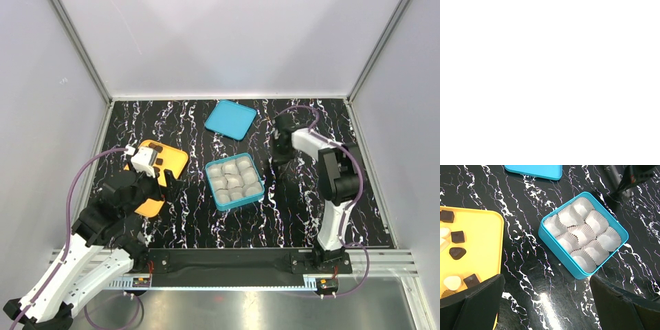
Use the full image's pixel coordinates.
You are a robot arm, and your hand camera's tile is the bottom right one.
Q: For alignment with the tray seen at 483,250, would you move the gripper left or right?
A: left
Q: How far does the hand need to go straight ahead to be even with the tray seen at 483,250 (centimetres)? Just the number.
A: 18
